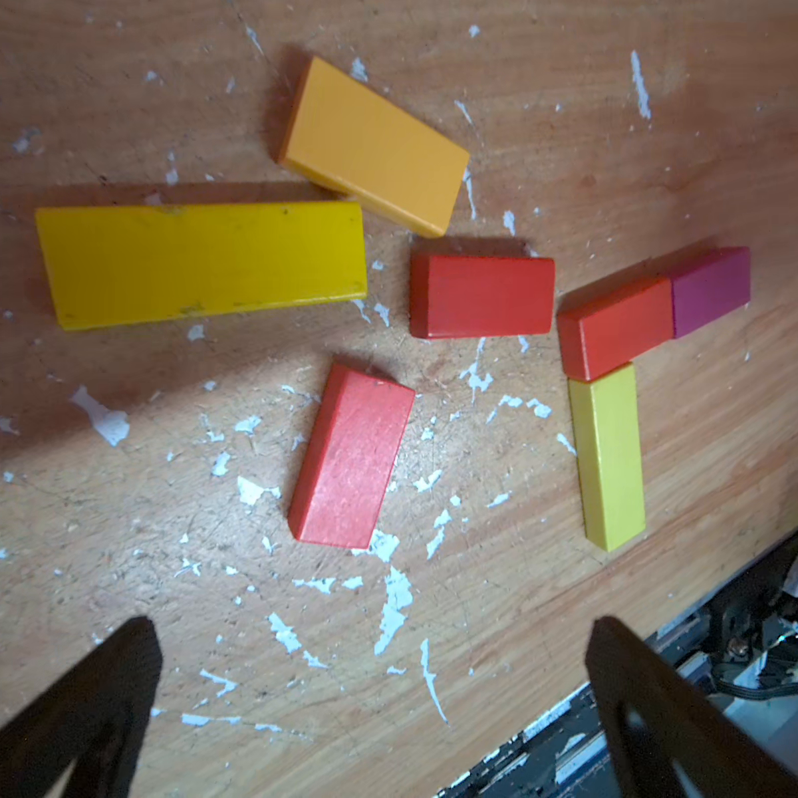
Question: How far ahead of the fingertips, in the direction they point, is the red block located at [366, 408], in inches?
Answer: 3.0 in

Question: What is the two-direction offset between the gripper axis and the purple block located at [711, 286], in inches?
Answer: Right: 6.7 in / up: 1.1 in

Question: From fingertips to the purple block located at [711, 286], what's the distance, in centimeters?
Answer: 23.4 cm

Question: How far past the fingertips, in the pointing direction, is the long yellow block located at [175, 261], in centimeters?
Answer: 6.6 cm

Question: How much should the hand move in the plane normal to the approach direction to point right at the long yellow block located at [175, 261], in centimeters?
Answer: Left: 5.6 cm / up: 6.0 cm

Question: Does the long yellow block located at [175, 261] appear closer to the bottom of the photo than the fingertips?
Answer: No

